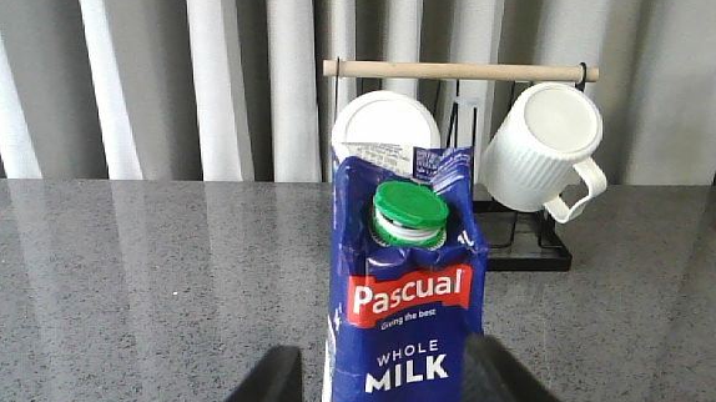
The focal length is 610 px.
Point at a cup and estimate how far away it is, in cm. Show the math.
Pixel: (548, 136)
Edges: (520, 210), (589, 98)
Size in the image = √((589 − 520)² + (210 − 98)²) = 132 px
Real size ≈ 11.5 cm
Distance from the camera = focal length × real size / size in the image = 610 × 11.5 / 132 = 53.1 cm
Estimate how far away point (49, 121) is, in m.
0.68
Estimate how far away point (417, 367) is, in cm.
24.5
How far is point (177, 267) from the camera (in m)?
0.55
